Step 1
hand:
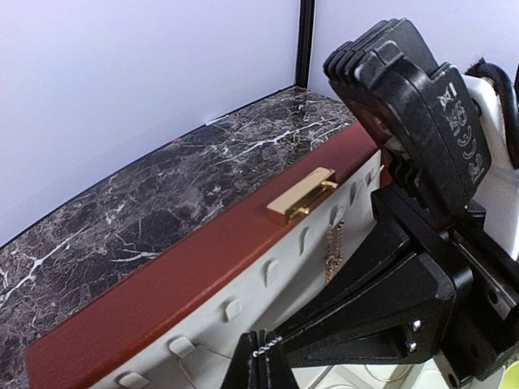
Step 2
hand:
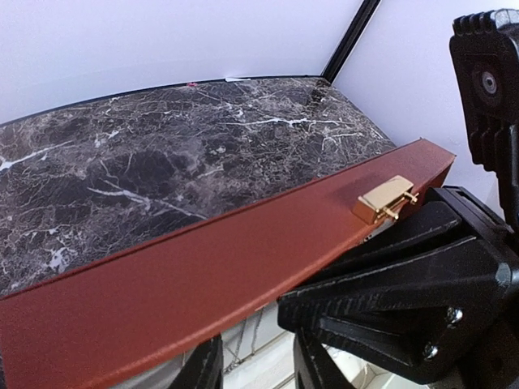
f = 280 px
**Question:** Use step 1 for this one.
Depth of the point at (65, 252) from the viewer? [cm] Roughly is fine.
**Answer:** approx. 34 centimetres

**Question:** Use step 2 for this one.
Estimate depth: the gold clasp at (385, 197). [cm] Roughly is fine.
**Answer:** approx. 10 centimetres

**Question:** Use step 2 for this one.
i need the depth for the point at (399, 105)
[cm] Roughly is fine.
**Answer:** approx. 65 centimetres

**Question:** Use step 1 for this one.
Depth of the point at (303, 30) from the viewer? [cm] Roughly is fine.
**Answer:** approx. 69 centimetres

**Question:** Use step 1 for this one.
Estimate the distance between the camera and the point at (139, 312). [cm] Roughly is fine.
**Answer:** approx. 7 centimetres

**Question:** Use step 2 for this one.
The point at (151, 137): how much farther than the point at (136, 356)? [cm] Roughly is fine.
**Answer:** approx. 31 centimetres

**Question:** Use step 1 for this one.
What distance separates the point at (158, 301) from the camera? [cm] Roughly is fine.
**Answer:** approx. 8 centimetres

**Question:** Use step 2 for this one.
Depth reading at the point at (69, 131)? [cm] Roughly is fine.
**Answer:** approx. 33 centimetres

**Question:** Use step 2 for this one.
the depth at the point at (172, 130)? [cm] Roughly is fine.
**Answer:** approx. 39 centimetres

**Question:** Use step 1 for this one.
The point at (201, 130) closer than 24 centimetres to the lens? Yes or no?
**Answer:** no

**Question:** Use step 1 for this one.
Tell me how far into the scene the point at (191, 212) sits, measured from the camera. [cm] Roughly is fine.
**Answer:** approx. 40 centimetres

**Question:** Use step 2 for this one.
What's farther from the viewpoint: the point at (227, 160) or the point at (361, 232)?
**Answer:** the point at (227, 160)

